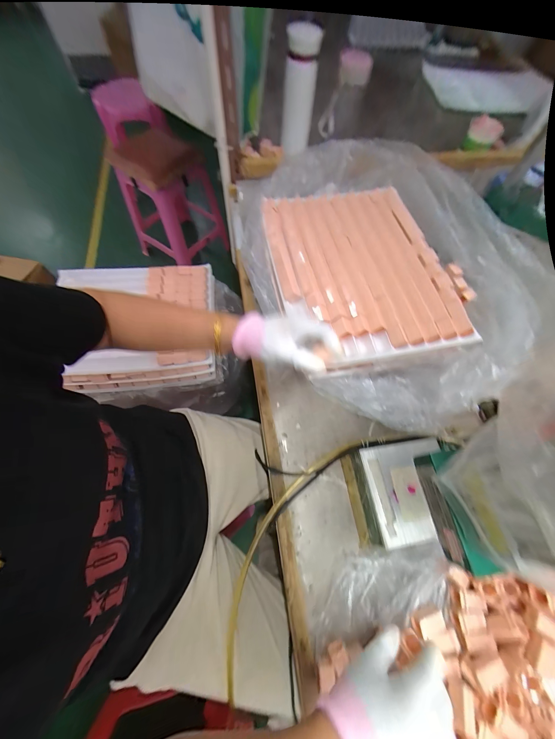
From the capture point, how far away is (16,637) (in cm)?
16.4

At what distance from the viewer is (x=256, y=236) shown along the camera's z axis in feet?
1.671

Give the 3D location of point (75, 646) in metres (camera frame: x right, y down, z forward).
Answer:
(-0.147, 0.203, 0.183)

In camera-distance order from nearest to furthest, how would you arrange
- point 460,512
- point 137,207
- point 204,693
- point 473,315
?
point 460,512 < point 204,693 < point 473,315 < point 137,207

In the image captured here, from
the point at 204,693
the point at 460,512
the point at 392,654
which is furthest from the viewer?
the point at 204,693

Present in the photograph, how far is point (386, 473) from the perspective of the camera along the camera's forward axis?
357mm

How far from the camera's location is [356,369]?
0.425 meters

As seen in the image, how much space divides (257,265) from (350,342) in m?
0.250

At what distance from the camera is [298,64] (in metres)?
0.500

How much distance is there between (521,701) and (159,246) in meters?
1.753

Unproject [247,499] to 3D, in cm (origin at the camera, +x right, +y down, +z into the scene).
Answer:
(-5.7, 24.7, 47.5)

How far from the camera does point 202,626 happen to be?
1.240 ft

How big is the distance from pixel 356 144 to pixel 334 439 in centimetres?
61.4

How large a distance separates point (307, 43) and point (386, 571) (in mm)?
943

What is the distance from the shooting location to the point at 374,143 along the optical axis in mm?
547

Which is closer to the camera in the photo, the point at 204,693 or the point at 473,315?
the point at 204,693

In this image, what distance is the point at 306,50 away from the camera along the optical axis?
0.492m

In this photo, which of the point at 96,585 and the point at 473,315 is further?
the point at 473,315

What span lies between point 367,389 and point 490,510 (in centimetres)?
24.3

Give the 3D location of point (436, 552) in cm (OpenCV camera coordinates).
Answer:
(20.7, 23.7, 32.5)

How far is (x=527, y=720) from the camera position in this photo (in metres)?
0.277

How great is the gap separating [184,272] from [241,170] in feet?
0.993
